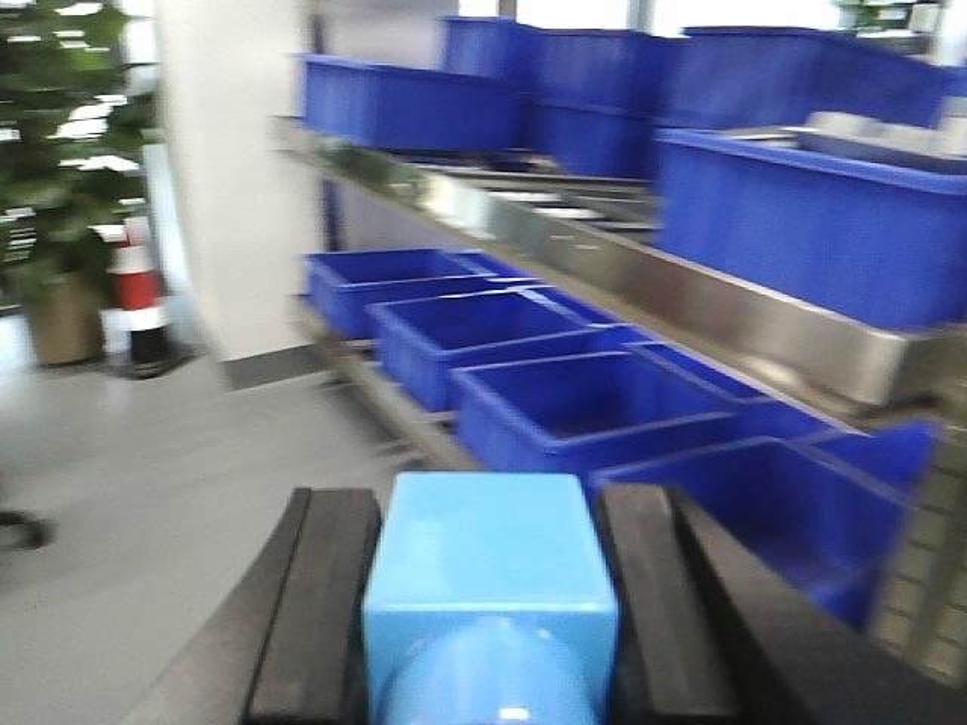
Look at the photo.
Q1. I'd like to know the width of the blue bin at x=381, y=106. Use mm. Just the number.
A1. 171

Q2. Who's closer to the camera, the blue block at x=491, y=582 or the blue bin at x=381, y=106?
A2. blue block

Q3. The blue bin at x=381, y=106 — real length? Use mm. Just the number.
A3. 528

